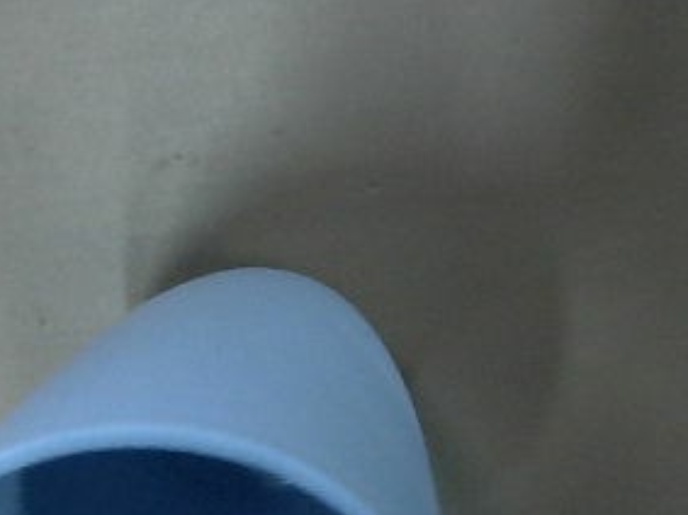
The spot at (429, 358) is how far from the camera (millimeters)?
From where the picture was taken, the spot at (429, 358) is about 243 millimeters away.
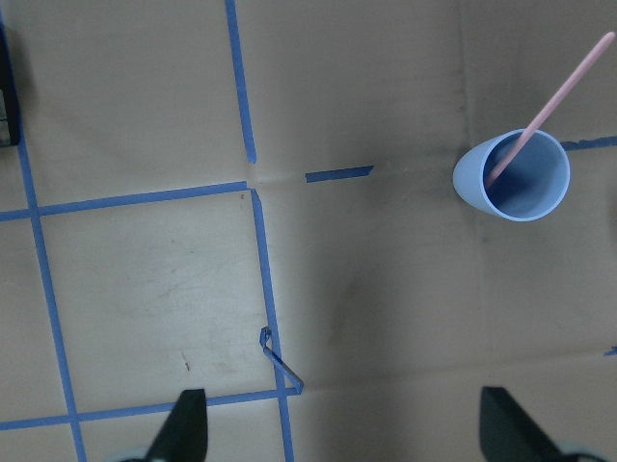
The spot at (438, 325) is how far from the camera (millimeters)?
From where the picture was taken, the spot at (438, 325) is about 501 millimeters away.
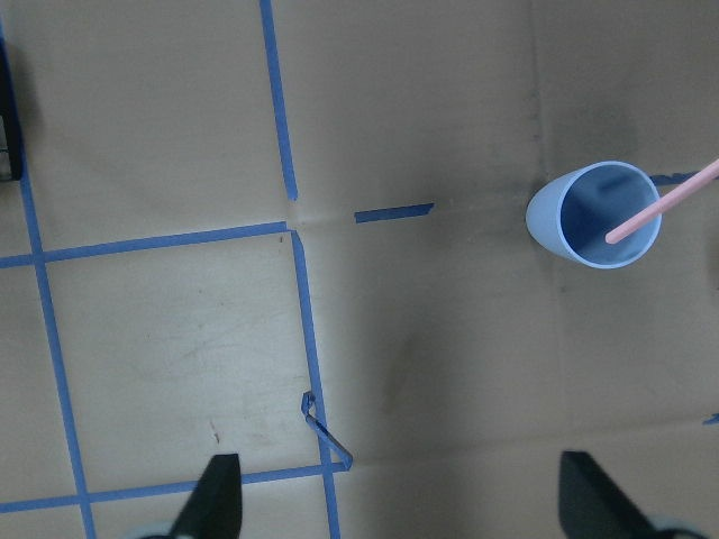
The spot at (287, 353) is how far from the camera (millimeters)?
From where the picture was taken, the spot at (287, 353) is about 493 millimeters away.
